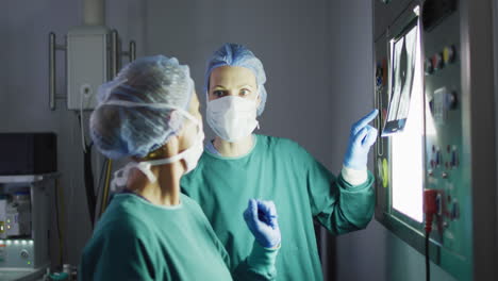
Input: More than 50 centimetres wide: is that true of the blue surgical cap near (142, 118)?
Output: no
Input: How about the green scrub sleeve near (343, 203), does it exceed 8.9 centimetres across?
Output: yes
